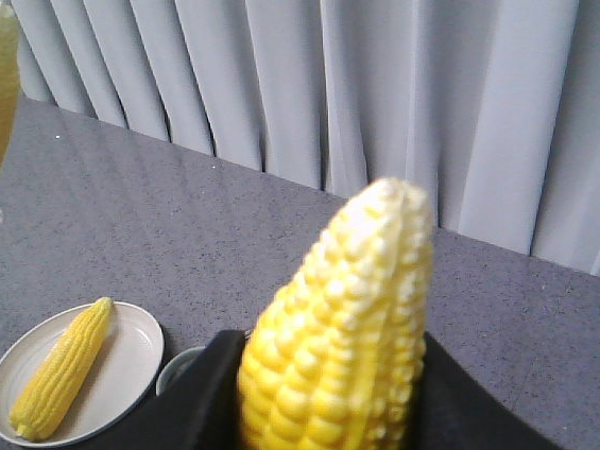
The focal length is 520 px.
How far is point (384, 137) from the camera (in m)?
0.791
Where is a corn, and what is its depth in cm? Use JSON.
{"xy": [41, 405], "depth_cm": 56.4}
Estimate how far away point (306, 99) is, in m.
0.818
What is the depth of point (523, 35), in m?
0.585
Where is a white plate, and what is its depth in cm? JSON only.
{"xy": [124, 370], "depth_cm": 63.1}
